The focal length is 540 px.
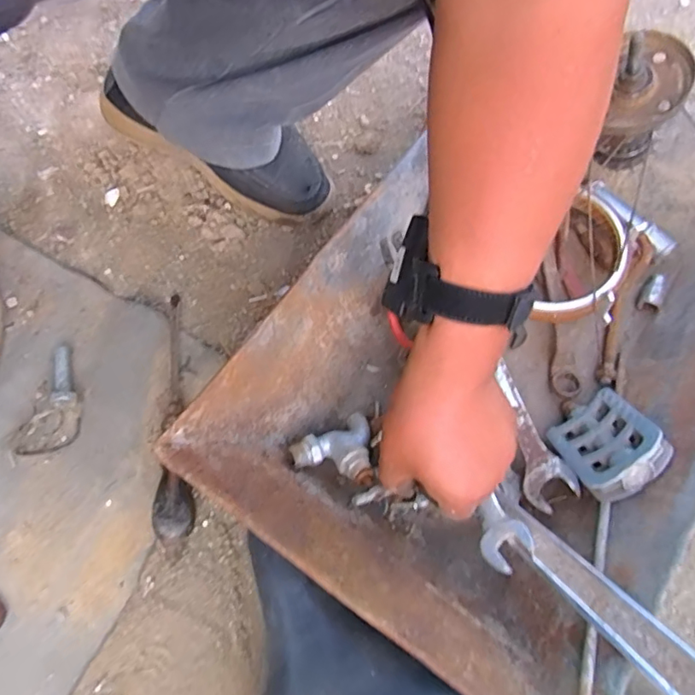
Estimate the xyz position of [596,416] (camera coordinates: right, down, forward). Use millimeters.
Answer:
(209, 58, 457)

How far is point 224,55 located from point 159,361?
27.5cm

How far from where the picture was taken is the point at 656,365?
1.567ft

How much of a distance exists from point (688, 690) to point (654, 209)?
44.0 cm

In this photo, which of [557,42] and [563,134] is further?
[563,134]

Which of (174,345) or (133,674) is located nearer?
(133,674)

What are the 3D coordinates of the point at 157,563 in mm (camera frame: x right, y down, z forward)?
(-156, 178, 447)

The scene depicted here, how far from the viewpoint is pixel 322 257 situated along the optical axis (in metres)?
0.442

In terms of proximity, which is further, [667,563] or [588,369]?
[588,369]

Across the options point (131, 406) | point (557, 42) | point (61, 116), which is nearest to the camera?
point (557, 42)

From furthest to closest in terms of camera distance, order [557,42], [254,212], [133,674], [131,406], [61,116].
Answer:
[61,116]
[254,212]
[131,406]
[133,674]
[557,42]

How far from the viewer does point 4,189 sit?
0.596 m

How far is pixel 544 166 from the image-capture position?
265mm

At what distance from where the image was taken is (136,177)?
2.001 ft

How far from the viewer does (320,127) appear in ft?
2.115

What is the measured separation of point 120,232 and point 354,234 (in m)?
0.277

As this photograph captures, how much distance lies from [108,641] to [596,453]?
1.342ft

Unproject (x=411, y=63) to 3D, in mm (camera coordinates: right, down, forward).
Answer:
(82, -361, 691)

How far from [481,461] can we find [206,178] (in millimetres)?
431

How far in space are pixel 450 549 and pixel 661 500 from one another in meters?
0.164

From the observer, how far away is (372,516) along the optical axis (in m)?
0.445

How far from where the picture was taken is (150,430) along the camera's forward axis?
493 millimetres

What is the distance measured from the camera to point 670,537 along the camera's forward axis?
14.36 inches
